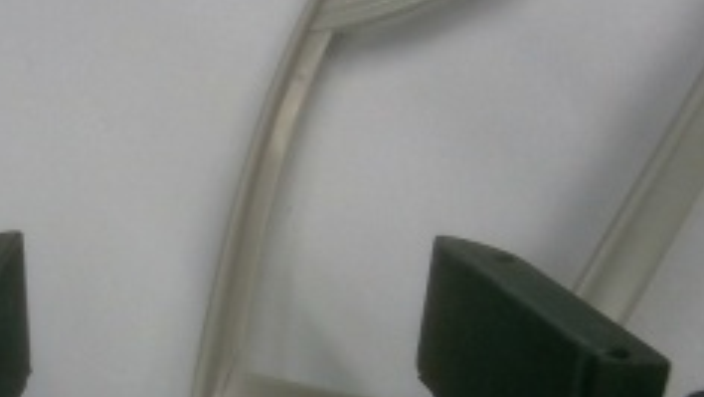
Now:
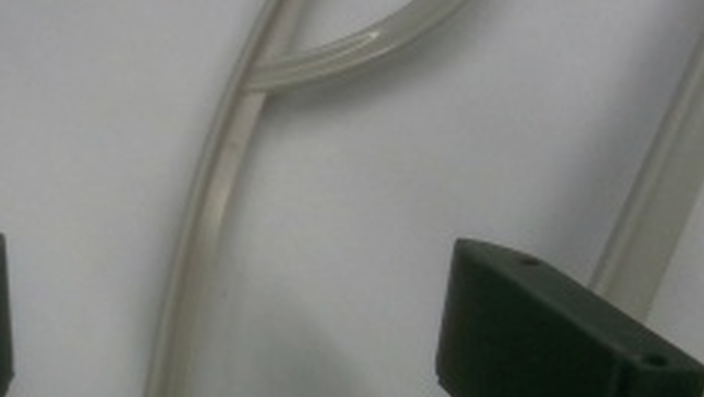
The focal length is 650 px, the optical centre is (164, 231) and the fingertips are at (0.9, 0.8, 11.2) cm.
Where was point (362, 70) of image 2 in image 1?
[426, 7]
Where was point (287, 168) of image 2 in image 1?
[352, 100]
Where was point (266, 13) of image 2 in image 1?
out of view
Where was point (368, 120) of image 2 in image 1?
[429, 55]
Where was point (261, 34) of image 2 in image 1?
out of view
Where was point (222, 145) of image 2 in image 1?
[290, 76]
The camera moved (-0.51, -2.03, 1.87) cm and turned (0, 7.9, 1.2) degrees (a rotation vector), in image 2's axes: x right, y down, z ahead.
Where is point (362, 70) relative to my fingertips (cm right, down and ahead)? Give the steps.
In image 1: (426, 7)
Lens distortion: small
Without the rotation = (426, 7) rotated by (0, -7.9, -1.2) degrees = (322, 12)
Disparity in y = 12 - 70 = -58 px
Pixels from centre = 12 - 231 = -219 px
Depth = (focal length · move down - pixels from centre · move ahead) / disparity = (650 · (-2.03) - (-219) · 1.87) / (-58) = (-1319.5 - (-409.53)) / (-58) = -909.97 / (-58) = 15.7 cm
Right of the camera = (x - centre x) · depth / focal length = (362 - 164) · 15.7 / 650 = 4.8 cm
Down from the camera = (y - centre y) · depth / focal length = (70 - 231) · 15.7 / 650 = -3.9 cm
From the fingertips = (right, down, depth) - fingertips = (4.8, -3.9, 15.7) - (0.9, 0.8, 11.2) = (3.9, -4.7, 4.5) cm
If I closed now, would that point be between the fingertips? no
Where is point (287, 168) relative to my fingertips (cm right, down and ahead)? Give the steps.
In image 1: (352, 100)
Lens distortion: small
Without the rotation = (352, 100) rotated by (0, -7.9, -1.2) degrees = (255, 101)
Disparity in y = 101 - 168 = -67 px
Pixels from centre = 101 - 231 = -130 px
Depth = (focal length · move down - pixels from centre · move ahead) / disparity = (650 · (-2.03) - (-130) · 1.87) / (-67) = (-1319.5 - (-243.1)) / (-67) = -1076.4 / (-67) = 16.1 cm
Right of the camera = (x - centre x) · depth / focal length = (287 - 164) · 16.1 / 650 = 3.0 cm
Down from the camera = (y - centre y) · depth / focal length = (168 - 231) · 16.1 / 650 = -1.6 cm
From the fingertips = (right, down, depth) - fingertips = (3.0, -1.6, 16.1) - (0.9, 0.8, 11.2) = (2.1, -2.4, 4.9) cm
If I closed now, would that point be between the fingertips? no
